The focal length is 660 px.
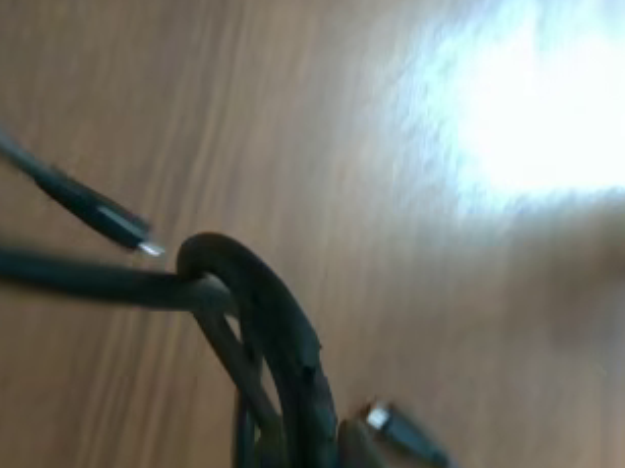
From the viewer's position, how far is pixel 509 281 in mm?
388

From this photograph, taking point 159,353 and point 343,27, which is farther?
point 343,27

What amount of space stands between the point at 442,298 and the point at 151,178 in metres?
0.173

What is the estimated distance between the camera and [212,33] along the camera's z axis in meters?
0.370

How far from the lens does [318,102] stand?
378 mm

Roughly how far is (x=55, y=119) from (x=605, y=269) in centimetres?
33.1

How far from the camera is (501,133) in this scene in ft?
1.331

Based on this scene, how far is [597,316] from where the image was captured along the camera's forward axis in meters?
0.399

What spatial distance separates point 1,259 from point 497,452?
0.280 meters

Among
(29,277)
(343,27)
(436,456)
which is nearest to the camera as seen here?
(29,277)

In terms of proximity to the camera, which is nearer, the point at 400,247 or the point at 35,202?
the point at 35,202

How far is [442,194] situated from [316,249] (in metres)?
0.085

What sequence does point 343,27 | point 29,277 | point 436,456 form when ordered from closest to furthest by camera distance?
point 29,277 → point 436,456 → point 343,27

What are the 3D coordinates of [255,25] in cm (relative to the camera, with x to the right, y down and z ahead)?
(-3.2, -11.9, 37.7)

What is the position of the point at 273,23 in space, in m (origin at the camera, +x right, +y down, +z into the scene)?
(-0.022, -0.122, 0.380)

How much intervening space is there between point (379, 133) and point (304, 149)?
47 millimetres

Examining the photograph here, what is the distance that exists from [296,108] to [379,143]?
0.052 metres

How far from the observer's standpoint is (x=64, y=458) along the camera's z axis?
312 millimetres

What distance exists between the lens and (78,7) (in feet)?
1.159

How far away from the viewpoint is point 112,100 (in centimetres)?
34.9

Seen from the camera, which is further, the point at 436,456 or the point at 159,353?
the point at 436,456

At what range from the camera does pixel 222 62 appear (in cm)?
36.8

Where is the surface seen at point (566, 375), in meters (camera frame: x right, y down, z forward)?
(0.150, 0.083, 0.386)
